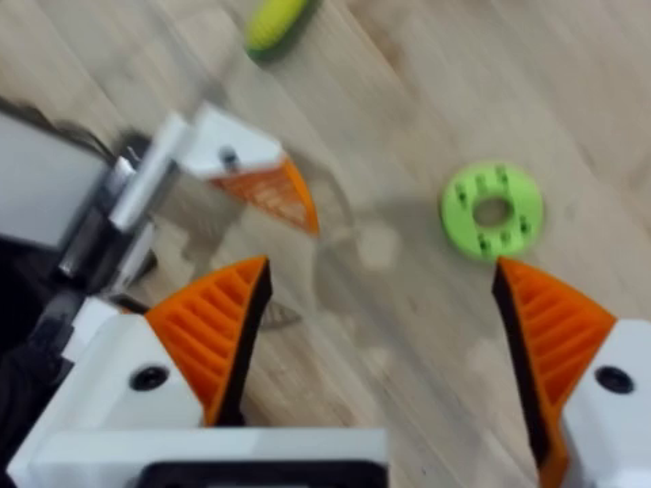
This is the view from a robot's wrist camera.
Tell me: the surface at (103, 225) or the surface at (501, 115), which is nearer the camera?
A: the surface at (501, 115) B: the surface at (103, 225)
B
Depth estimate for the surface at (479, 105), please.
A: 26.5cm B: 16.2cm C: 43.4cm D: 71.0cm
C
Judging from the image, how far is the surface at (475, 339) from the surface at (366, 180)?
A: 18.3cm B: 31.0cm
A
